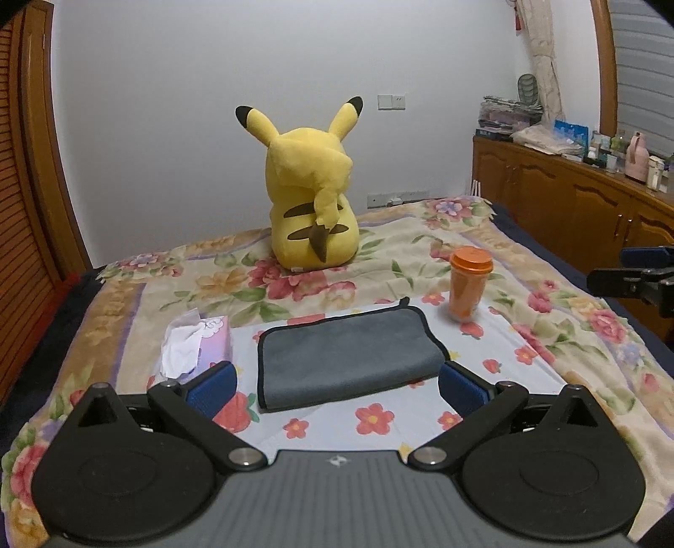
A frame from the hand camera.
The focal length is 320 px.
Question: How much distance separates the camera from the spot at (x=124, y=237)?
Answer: Around 1.543m

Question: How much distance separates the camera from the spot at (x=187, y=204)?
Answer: Around 1.570m

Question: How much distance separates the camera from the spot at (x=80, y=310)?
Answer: Around 0.614m

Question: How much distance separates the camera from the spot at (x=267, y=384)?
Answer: Around 0.446m

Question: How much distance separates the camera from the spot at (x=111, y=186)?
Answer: Around 1.366m

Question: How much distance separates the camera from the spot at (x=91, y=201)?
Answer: Around 1.357m

